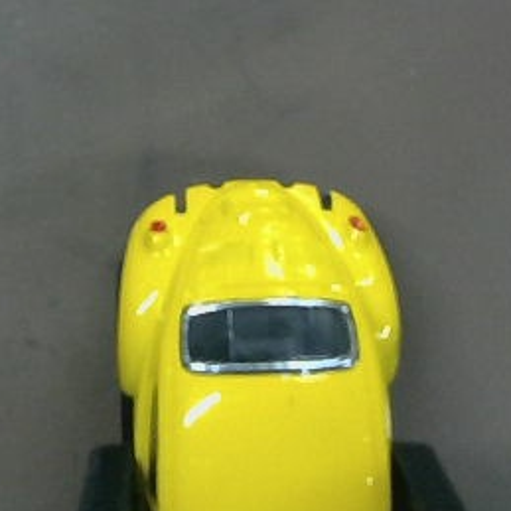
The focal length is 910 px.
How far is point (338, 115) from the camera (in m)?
0.168
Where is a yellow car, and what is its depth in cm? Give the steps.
Position in the image: (257, 289)
Edge pixels: (131, 411), (389, 411)
Span in the image = 389 - 131 = 258 px
Physical span ≈ 4.1 cm
Depth = focal length * physical span / span in the image = 910 * 4.1 / 258 = 14.5 cm
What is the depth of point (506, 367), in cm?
17.3
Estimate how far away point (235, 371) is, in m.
0.137
